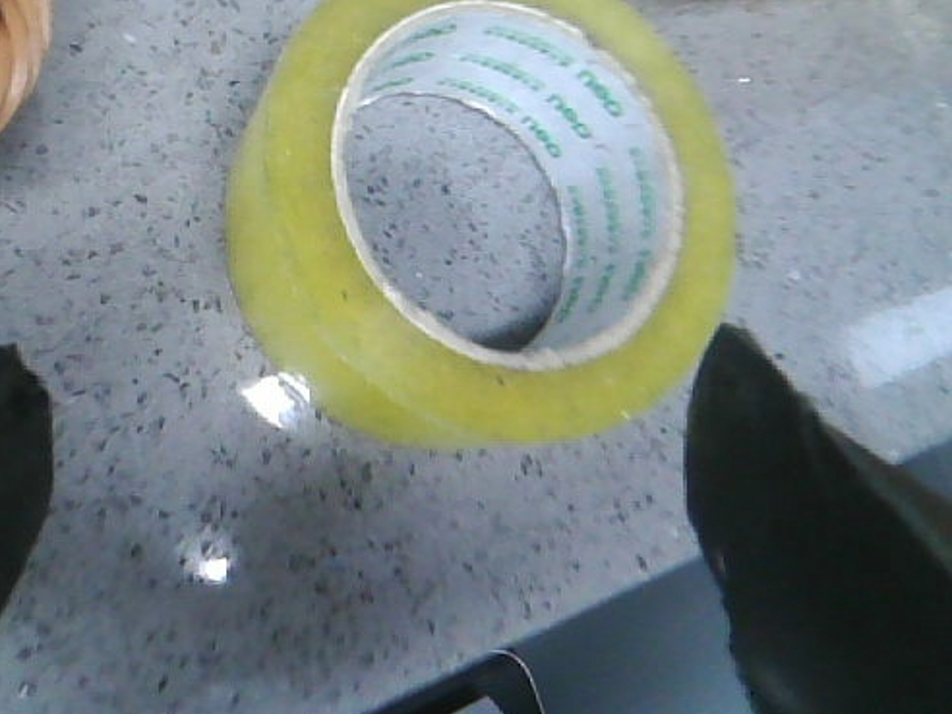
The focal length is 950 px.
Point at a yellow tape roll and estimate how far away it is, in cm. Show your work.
Position in the image: (492, 29)
Edge pixels: (229, 196), (732, 196)
Apparent size = 732 - 229 = 503 px
Real size ≈ 11.5 cm
Distance = focal length · real size / apparent size = 950 · 11.5 / 503 = 21.7 cm
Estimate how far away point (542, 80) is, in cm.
24.0
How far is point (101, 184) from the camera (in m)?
0.223
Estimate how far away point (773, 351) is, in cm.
27.1
